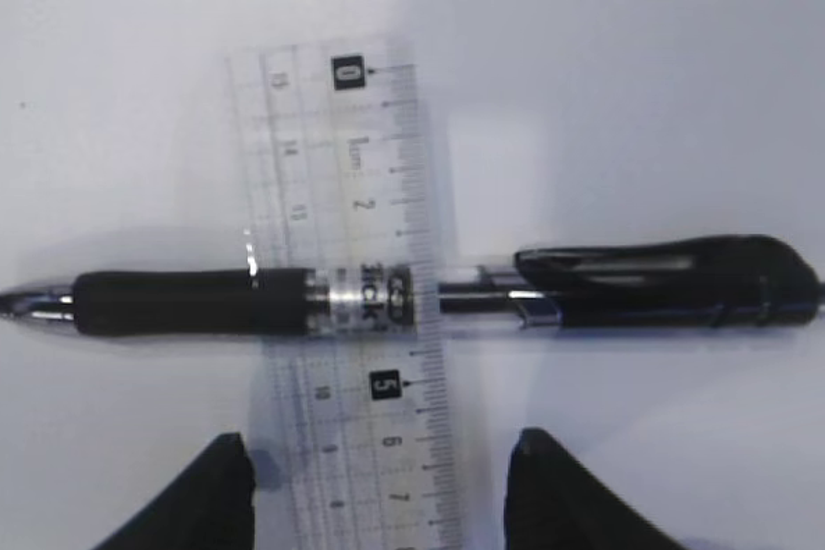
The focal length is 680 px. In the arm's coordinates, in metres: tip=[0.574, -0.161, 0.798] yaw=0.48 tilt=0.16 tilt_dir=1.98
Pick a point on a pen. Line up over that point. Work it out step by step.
Pen: pixel (394, 295)
Where the gripper would land: (375, 450)
Gap right in the picture ~ 0.002 m
Gap up in the picture ~ 0.028 m
Picture right, in the arm's axes = (cos(yaw), sin(yaw)) = (cos(0.48), sin(0.48)) = (0.887, 0.462)
Picture up, in the arm's axes = (-sin(yaw), cos(yaw)) = (-0.462, 0.887)
Move = gap right * picture right + gap up * picture up = 0.002 * (0.887, 0.462) + 0.028 * (-0.462, 0.887) = (-0.011, 0.026) m
Goal = tip + move = (0.574, -0.161) + (-0.011, 0.026) = (0.563, -0.135) m
Distance to move = sqrt((-0.011)**2 + 0.026**2) = 0.028 m
Lined up already (within 0.02 m)? 0.028 >= 0.02, so no
